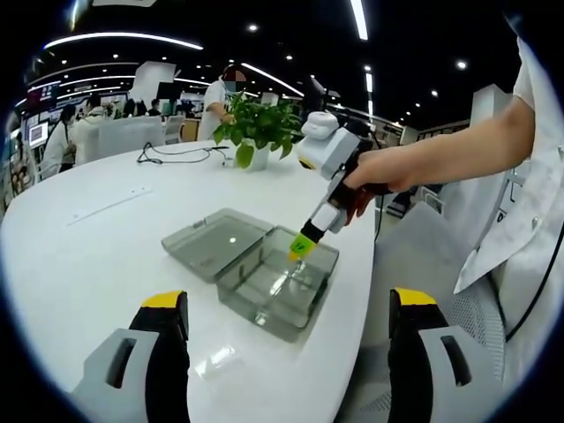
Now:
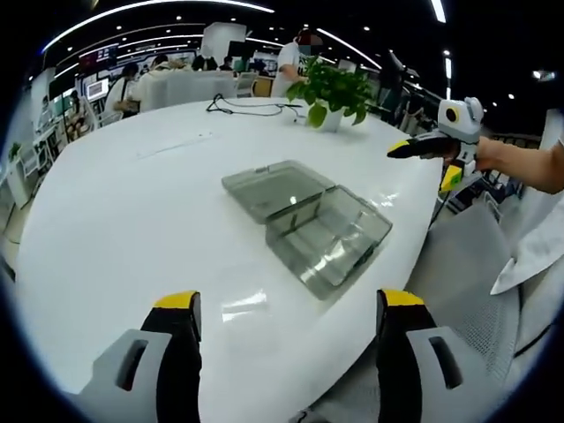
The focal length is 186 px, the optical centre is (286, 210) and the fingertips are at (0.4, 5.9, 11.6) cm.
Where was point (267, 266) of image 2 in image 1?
[227, 322]
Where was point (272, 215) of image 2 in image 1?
[220, 271]
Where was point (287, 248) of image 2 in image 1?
[242, 301]
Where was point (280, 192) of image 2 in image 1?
[221, 244]
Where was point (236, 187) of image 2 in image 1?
[177, 247]
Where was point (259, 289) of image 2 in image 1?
[225, 345]
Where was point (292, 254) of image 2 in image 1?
[249, 306]
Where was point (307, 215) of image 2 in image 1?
[253, 263]
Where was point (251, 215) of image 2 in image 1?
[199, 275]
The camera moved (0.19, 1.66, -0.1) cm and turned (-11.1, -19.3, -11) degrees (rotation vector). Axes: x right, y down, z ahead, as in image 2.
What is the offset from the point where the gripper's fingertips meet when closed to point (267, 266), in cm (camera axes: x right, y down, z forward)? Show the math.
Same point in image 1: (227, 322)
Lens distortion: too large to triangulate
Depth ≈ 22.1 cm
Right of the camera ≈ -2.3 cm
Down from the camera ≈ 6.9 cm
From the fingertips = (right, down, depth) - fingertips = (-2.3, 6.9, 22.1) - (0.4, 5.9, 11.6) = (-2.7, 1.0, 10.5) cm
Would the fingertips close on that exact spot? no
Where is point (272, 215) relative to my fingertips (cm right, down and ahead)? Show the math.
Same point in image 1: (220, 271)
Lens distortion: too large to triangulate
Depth ≈ 23.2 cm
Right of the camera = (x - centre x) · depth / focal length = (272 - 286) · 23.2 / 186 = -1.7 cm
Down from the camera = (y - centre y) · depth / focal length = (215 - 210) · 23.2 / 186 = 0.6 cm
From the fingertips = (right, down, depth) - fingertips = (-1.7, 0.6, 23.2) - (0.4, 5.9, 11.6) = (-2.1, -5.3, 11.6) cm
Would the fingertips close on that exact spot? no
